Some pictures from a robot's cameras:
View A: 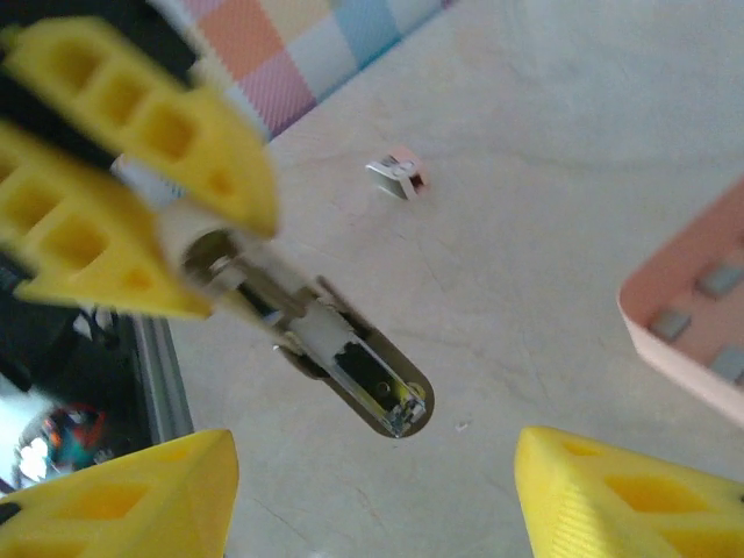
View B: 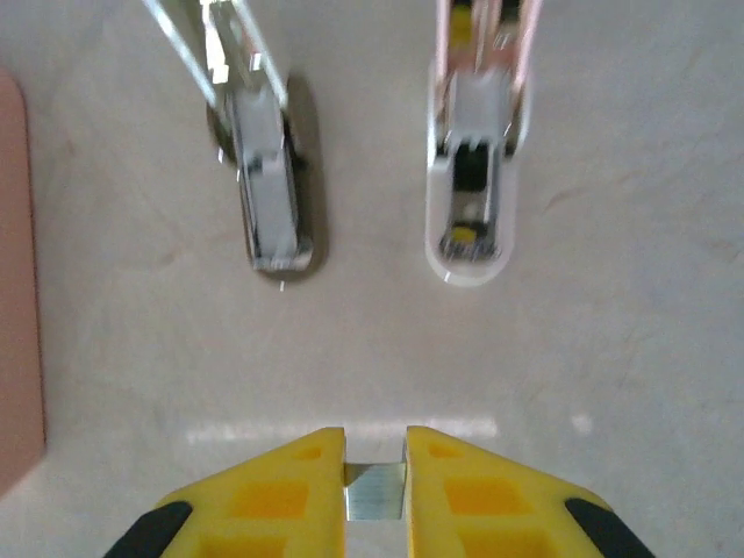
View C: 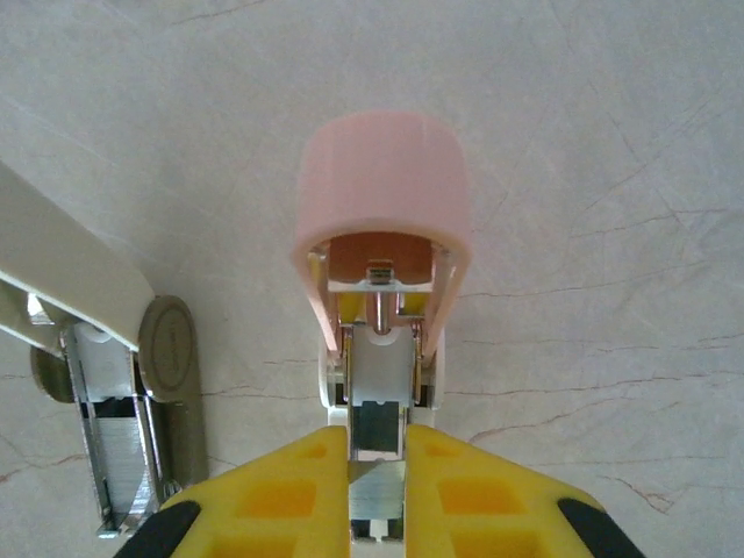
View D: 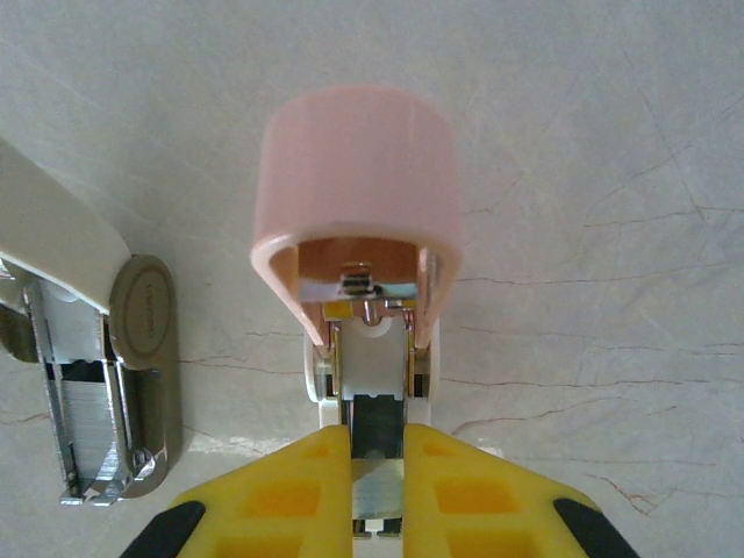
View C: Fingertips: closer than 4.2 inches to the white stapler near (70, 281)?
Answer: yes
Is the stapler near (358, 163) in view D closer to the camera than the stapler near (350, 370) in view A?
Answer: yes
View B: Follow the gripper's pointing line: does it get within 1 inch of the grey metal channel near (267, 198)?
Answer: no
